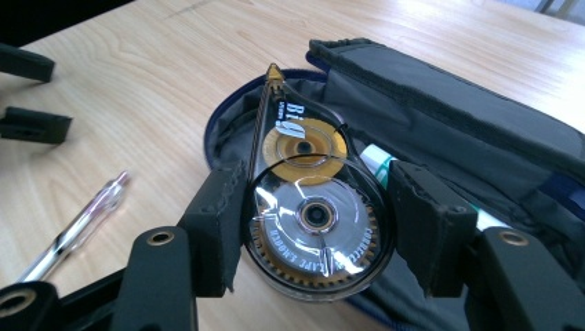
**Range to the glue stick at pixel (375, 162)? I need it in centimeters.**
about 18.3 centimeters

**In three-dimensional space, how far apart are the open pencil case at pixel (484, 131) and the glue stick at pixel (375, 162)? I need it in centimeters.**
about 6.3 centimeters

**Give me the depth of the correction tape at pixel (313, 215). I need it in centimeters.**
about 9.3 centimeters

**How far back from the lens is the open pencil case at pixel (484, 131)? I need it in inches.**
about 6.7 inches

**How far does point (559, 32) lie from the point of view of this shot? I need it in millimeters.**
about 303 millimeters

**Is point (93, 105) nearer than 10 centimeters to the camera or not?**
no

